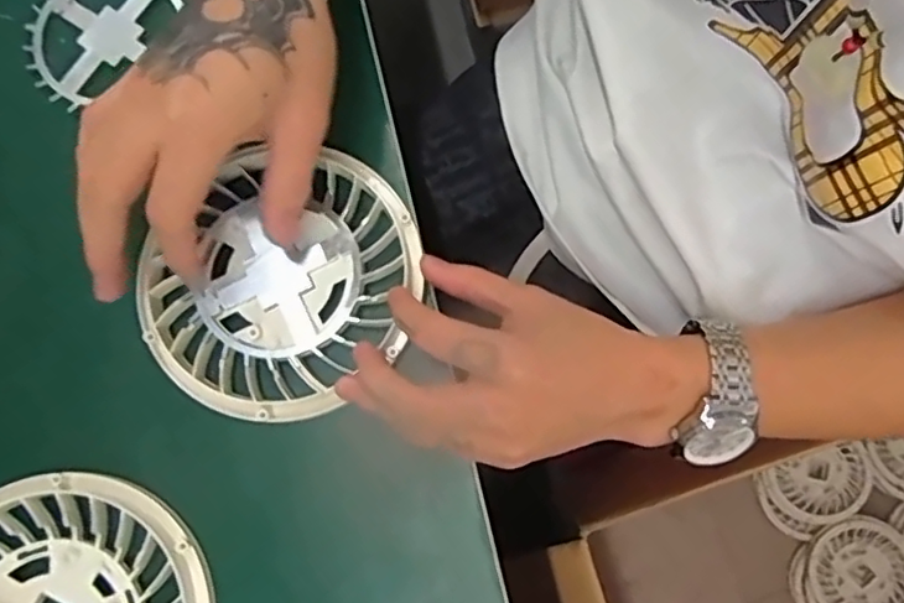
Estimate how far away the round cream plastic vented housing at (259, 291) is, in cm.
34.2
